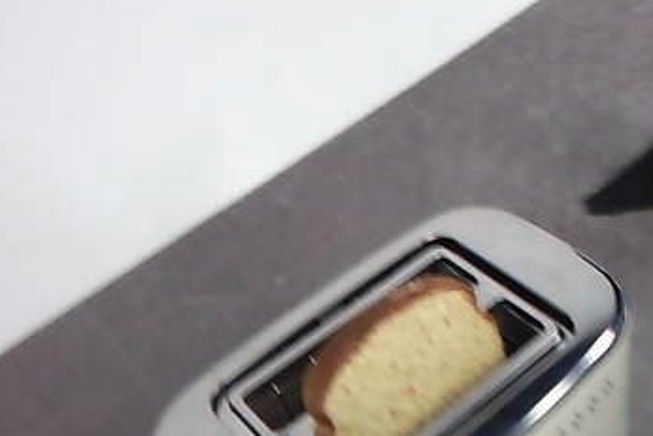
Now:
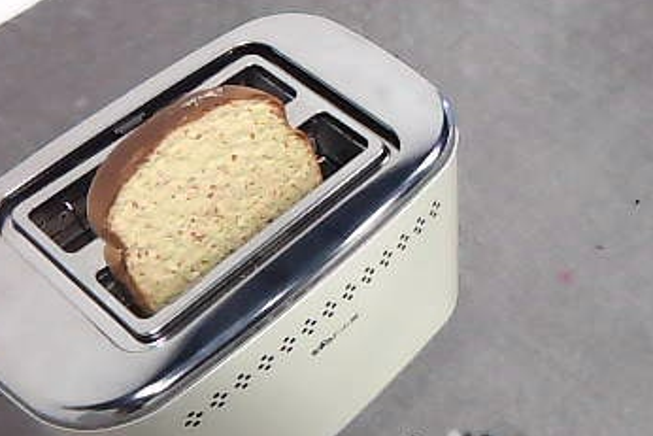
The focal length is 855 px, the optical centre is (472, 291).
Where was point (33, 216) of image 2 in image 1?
[247, 398]
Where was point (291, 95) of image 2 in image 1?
[473, 283]
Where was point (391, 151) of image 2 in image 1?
[566, 334]
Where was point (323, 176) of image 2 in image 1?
[506, 354]
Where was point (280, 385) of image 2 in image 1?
out of view
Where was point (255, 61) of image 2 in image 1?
[442, 253]
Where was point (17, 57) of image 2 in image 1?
[228, 242]
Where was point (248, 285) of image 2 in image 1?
out of view
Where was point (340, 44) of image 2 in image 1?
[516, 233]
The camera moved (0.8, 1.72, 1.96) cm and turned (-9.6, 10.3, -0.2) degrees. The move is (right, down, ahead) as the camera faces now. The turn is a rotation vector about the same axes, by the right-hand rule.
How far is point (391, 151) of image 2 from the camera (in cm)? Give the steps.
Match in image 1: (566, 334)
Lens distortion: small
With the camera's turn undone = (566, 334) rotated by (9.6, -10.3, 0.2) degrees = (412, 190)
Disparity in y = 190 - 151 = 39 px
Pixels from centre = 190 - 291 = -101 px
Depth = (focal length × move down - pixels from centre × move ahead) / disparity = (855 × 1.72 - (-101) × 1.96) / 39 = (1470.6 - (-197.96)) / 39 = 1668.56 / 39 = 42.8 cm
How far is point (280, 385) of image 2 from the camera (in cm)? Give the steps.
Match in image 1: out of view, so can't triangulate
Depth by eye ≈ 42.2 cm
